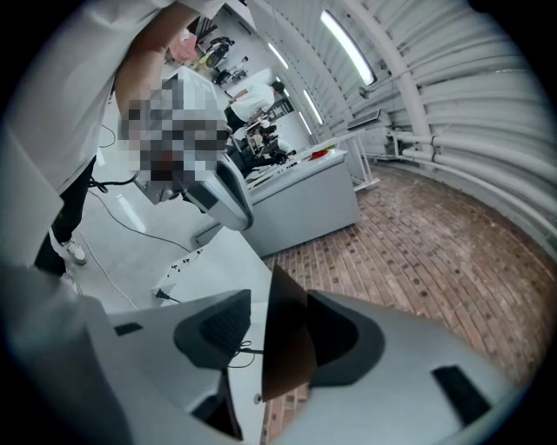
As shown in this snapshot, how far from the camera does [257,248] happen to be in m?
1.20

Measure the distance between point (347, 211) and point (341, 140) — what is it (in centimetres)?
76.8

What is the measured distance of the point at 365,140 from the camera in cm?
187.0

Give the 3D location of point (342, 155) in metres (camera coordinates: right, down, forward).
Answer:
(0.392, -0.433, 0.710)

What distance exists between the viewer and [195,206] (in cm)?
131.8

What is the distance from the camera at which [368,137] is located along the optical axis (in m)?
1.73

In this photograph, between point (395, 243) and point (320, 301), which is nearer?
point (320, 301)

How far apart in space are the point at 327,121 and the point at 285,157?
3624mm

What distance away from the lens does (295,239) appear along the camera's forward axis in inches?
43.27

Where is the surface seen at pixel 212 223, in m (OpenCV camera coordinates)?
(-0.568, -0.010, 1.056)

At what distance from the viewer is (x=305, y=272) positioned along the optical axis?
928 millimetres

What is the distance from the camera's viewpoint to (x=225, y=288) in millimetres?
507

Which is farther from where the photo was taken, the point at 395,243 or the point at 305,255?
the point at 305,255

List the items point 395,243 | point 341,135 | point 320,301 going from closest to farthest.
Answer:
point 320,301 → point 395,243 → point 341,135

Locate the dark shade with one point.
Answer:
[283, 348]

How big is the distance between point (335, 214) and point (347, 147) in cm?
98.5

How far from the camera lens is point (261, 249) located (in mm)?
1206

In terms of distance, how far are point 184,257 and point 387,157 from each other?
2.62 metres
